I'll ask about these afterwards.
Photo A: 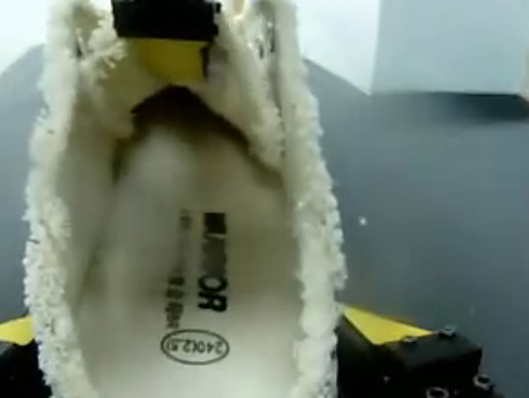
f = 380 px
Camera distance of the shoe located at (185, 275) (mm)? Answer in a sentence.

The shoe located at (185, 275) sits 110 millimeters from the camera.

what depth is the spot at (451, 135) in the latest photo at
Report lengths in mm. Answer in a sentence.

Measured from the camera, the spot at (451, 135) in the latest photo is 286 millimeters away.

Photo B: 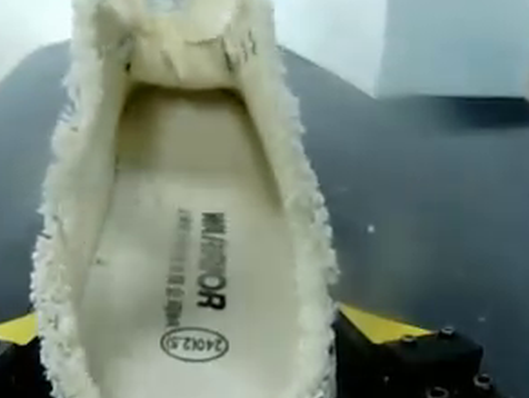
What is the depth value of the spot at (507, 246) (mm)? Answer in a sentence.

The depth of the spot at (507, 246) is 174 millimeters.

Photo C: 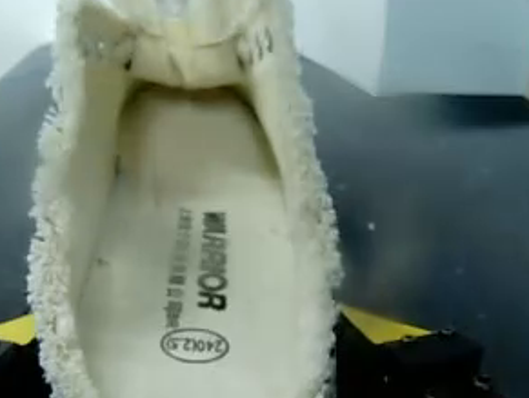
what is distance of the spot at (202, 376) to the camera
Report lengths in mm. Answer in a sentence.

The range from the camera to the spot at (202, 376) is 85 millimeters.

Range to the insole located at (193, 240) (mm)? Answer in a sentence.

The insole located at (193, 240) lies at roughly 124 millimeters from the camera.

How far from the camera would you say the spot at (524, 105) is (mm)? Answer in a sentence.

The spot at (524, 105) sits 391 millimeters from the camera.

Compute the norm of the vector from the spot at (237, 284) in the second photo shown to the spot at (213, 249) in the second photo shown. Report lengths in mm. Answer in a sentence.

From the spot at (237, 284) in the second photo shown to the spot at (213, 249) in the second photo shown it is 15 millimeters.

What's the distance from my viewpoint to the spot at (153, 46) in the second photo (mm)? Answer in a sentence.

Seen from the camera, the spot at (153, 46) in the second photo lies at a depth of 171 millimeters.

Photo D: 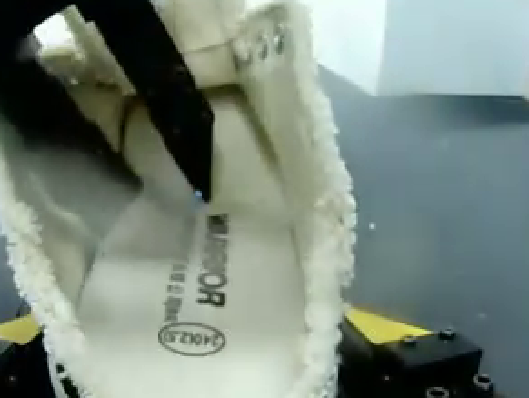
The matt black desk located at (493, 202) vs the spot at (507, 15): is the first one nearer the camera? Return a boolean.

True

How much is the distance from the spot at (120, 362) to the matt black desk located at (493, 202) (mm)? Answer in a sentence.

The estimated distance from the matt black desk located at (493, 202) to the spot at (120, 362) is 217 millimeters.

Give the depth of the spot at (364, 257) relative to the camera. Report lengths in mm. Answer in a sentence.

The spot at (364, 257) lies at roughly 163 millimeters from the camera.

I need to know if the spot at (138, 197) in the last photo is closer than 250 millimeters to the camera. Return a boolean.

True

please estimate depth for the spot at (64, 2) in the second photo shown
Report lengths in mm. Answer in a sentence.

The depth of the spot at (64, 2) in the second photo shown is 1169 millimeters.

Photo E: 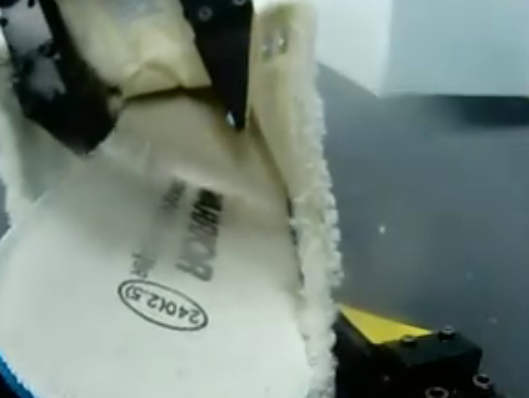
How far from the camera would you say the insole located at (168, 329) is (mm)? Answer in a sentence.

The insole located at (168, 329) is at a depth of 74 millimeters.

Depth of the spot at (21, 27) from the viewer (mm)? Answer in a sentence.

The camera sees the spot at (21, 27) at a depth of 102 millimeters.

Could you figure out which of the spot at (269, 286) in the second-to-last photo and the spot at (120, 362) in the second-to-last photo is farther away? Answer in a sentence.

Seen from the camera, of the spot at (269, 286) in the second-to-last photo and the spot at (120, 362) in the second-to-last photo the further one is the spot at (269, 286) in the second-to-last photo.

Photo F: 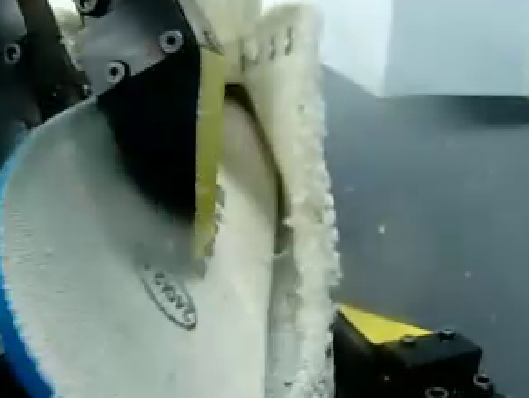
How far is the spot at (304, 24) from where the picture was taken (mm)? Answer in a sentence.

The spot at (304, 24) appears at a camera distance of 113 millimeters.

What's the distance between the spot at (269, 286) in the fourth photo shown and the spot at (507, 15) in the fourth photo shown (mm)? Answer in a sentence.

The real-world distance between the spot at (269, 286) in the fourth photo shown and the spot at (507, 15) in the fourth photo shown is approximately 459 millimeters.

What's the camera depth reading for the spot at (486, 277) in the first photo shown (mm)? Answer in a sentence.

Seen from the camera, the spot at (486, 277) in the first photo shown lies at a depth of 154 millimeters.

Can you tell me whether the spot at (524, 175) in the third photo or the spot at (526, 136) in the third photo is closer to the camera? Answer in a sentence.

Checking the spot at (524, 175) in the third photo against the spot at (526, 136) in the third photo, the one with less depth is the spot at (524, 175) in the third photo.

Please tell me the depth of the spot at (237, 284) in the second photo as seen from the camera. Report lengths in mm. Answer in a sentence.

The spot at (237, 284) in the second photo is at a depth of 111 millimeters.

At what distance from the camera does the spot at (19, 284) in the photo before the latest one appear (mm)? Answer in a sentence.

In camera coordinates, the spot at (19, 284) in the photo before the latest one has a depth of 63 millimeters.

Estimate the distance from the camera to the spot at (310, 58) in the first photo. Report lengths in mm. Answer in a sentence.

From the lens, the spot at (310, 58) in the first photo is about 449 millimeters away.

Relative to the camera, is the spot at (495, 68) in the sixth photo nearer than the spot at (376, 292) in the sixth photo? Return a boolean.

False

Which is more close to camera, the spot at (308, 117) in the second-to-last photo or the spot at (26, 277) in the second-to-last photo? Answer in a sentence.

Between the spot at (26, 277) in the second-to-last photo and the spot at (308, 117) in the second-to-last photo, the nearer to the camera turns out to be the spot at (26, 277) in the second-to-last photo.

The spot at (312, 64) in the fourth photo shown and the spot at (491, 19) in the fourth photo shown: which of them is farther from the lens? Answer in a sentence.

Comparing the spot at (491, 19) in the fourth photo shown and the spot at (312, 64) in the fourth photo shown, the more distant object is the spot at (491, 19) in the fourth photo shown.

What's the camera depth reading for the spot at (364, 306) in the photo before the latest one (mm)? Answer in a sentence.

The camera is separated from the spot at (364, 306) in the photo before the latest one by 140 millimeters.

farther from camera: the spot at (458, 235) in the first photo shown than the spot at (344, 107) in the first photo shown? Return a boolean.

False

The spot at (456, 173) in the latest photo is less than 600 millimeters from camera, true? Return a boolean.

True

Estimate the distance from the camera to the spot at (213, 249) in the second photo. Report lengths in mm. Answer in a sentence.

The camera depth at the spot at (213, 249) in the second photo is 120 millimeters.

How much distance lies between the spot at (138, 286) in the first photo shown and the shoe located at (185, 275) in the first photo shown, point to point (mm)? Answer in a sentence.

The segment joining the spot at (138, 286) in the first photo shown and the shoe located at (185, 275) in the first photo shown has a length of 14 millimeters.

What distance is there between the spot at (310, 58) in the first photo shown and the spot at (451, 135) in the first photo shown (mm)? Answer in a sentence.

The distance of the spot at (310, 58) in the first photo shown from the spot at (451, 135) in the first photo shown is about 224 millimeters.

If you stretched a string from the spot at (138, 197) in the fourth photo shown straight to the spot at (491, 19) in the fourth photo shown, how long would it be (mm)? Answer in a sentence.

The segment joining the spot at (138, 197) in the fourth photo shown and the spot at (491, 19) in the fourth photo shown has a length of 430 millimeters.

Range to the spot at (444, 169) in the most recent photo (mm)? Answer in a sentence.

The camera depth at the spot at (444, 169) in the most recent photo is 235 millimeters.

